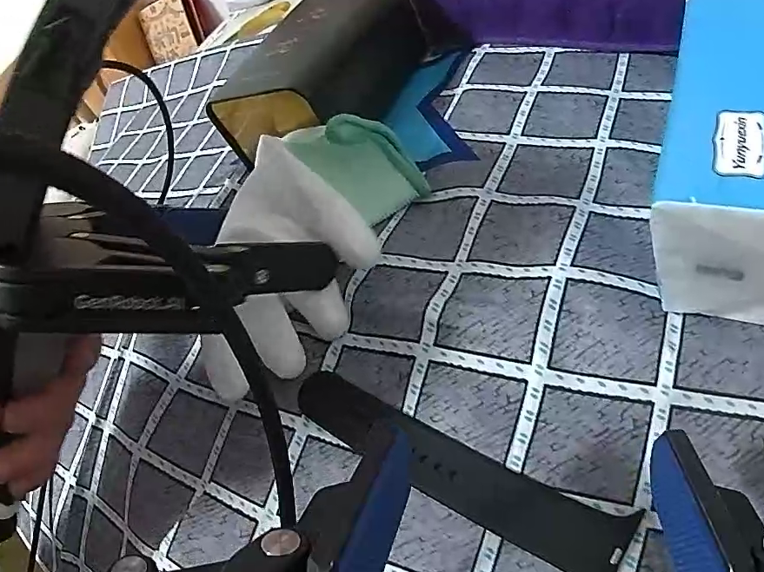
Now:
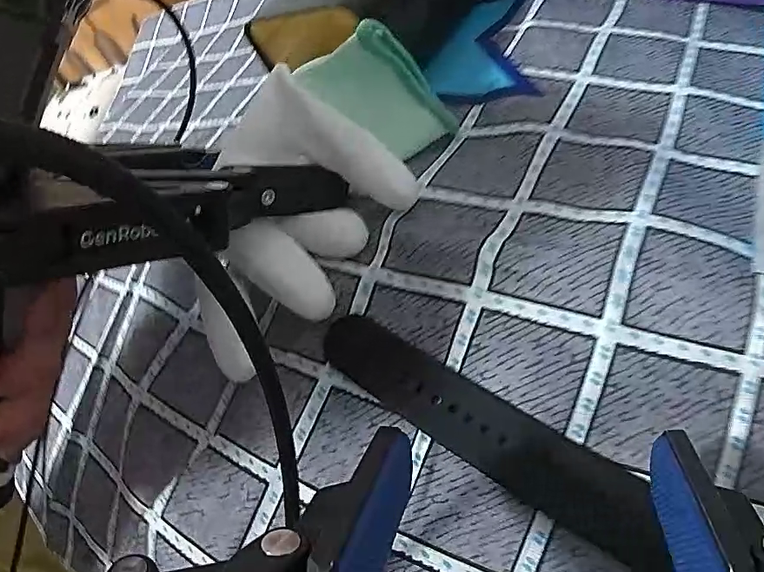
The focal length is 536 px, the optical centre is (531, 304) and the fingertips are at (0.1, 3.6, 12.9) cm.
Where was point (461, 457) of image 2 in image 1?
[420, 490]
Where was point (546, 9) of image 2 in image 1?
[480, 70]
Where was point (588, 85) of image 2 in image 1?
[518, 146]
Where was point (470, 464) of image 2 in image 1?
[428, 495]
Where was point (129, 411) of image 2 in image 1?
[130, 466]
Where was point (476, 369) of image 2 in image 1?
[427, 414]
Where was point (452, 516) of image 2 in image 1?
[415, 539]
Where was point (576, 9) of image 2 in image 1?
[508, 68]
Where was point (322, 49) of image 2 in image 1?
[279, 123]
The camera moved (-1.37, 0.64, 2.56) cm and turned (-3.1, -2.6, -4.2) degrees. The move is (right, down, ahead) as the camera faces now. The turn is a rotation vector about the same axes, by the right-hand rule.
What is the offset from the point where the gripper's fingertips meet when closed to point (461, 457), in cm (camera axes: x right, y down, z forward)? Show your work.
Same point in image 1: (420, 490)
Lens distortion: too large to triangulate
Estimated depth ~ 14.6 cm
Right of the camera ~ -2.0 cm
Down from the camera ~ 4.3 cm
Offset = (right, down, depth) - fingertips = (-2.0, 4.3, 14.6) - (0.1, 3.6, 12.9) = (-2.1, 0.7, 1.7) cm
Would closing now pinch that exact spot? maybe
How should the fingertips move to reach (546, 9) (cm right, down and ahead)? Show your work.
Same point in image 1: (480, 70)
Lens distortion: too large to triangulate
Estimated depth ~ 25.0 cm
Right of the camera ~ 0.7 cm
Down from the camera ~ -15.5 cm
Offset = (right, down, depth) - fingertips = (0.7, -15.5, 25.0) - (0.1, 3.6, 12.9) = (0.6, -19.1, 12.1) cm
Would closing now pinch that exact spot? no
